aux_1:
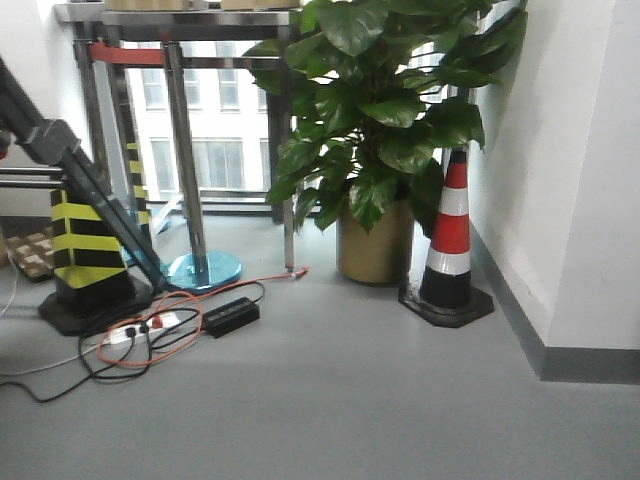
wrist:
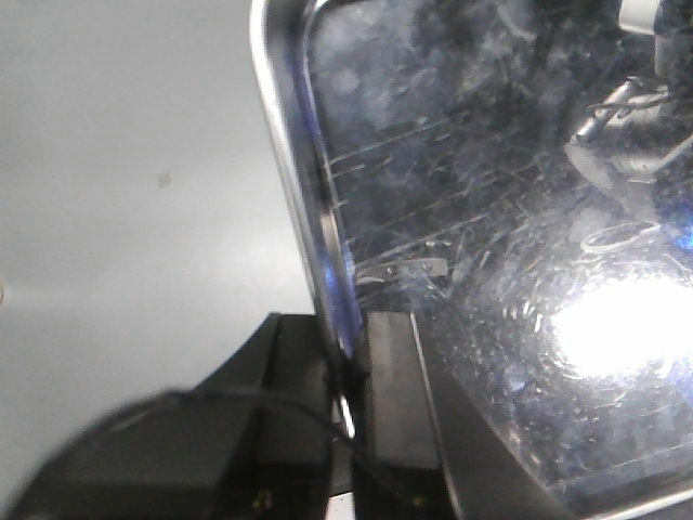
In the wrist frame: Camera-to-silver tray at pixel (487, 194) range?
15.6 centimetres
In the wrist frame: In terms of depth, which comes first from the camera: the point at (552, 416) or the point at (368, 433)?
the point at (368, 433)
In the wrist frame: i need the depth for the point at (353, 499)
8.8 centimetres
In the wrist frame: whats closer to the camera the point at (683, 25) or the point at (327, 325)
the point at (327, 325)
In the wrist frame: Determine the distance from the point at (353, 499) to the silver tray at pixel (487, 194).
9.7 centimetres
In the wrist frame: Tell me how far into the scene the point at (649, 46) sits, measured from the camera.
14.8 centimetres
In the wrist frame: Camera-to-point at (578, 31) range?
14.9 centimetres
